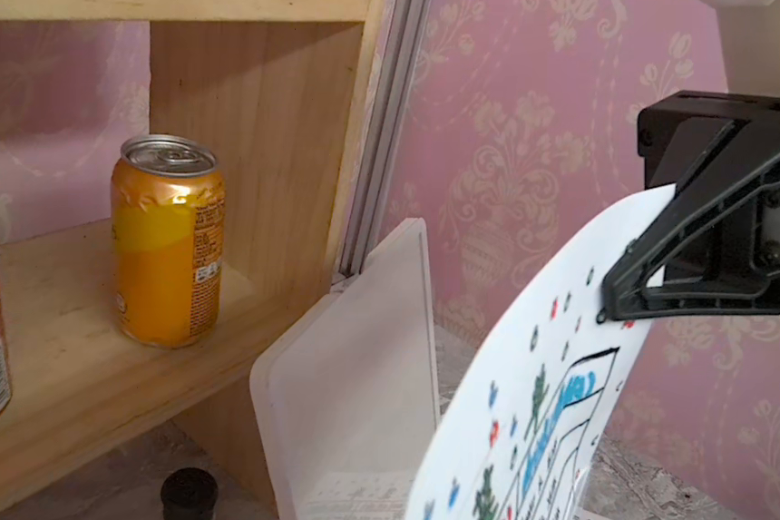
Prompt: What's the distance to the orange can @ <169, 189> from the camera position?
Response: Depth: 339 mm.

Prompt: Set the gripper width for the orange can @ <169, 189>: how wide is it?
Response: I'd put it at 61 mm.

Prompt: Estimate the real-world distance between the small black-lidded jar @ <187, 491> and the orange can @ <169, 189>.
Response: approx 220 mm

